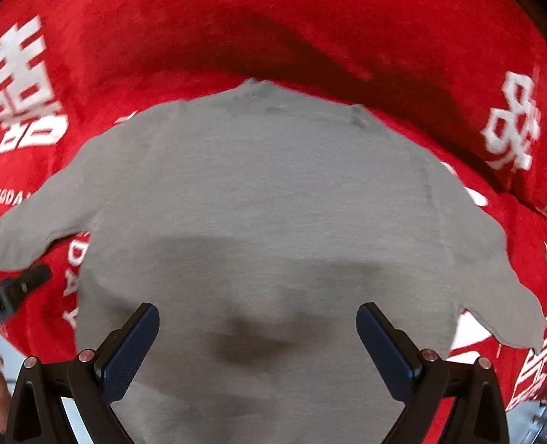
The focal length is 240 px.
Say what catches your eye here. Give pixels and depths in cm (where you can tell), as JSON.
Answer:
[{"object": "red printed blanket", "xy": [301, 36]}, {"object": "grey sweater", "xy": [263, 215], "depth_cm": 20.1}]

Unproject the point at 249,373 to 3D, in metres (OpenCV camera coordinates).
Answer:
(-0.017, 0.118, 0.155)

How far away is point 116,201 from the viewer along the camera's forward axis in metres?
0.19

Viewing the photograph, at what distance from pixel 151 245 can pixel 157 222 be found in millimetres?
21

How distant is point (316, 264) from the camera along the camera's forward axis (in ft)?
0.62

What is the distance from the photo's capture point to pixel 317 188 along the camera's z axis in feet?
0.70

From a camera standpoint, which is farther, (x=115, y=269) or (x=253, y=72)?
(x=253, y=72)

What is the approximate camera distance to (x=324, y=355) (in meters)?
0.16

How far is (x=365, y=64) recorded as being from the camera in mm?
194

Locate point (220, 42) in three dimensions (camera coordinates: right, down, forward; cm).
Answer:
(-5.4, -20.4, 20.1)

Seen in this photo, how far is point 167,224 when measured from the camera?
0.19 meters

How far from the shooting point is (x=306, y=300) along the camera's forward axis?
0.18m

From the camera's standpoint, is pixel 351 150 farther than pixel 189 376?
Yes

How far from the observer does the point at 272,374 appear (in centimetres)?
15.5

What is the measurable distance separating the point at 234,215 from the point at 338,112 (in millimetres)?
175

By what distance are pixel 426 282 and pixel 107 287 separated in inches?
11.78

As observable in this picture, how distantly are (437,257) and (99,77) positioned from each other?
507 mm
